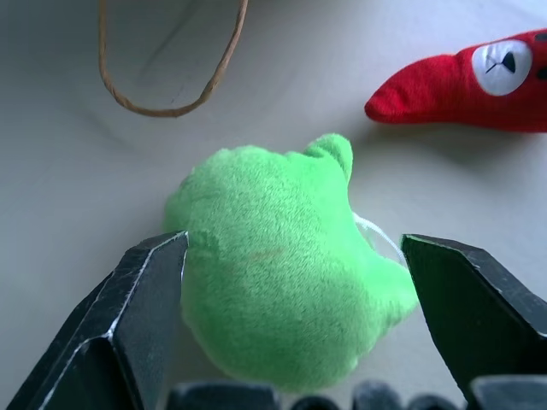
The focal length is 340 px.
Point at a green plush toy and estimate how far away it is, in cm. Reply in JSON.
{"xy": [282, 290], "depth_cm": 10.7}
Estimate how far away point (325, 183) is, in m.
0.14
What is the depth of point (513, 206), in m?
0.18
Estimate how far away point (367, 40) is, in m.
0.22
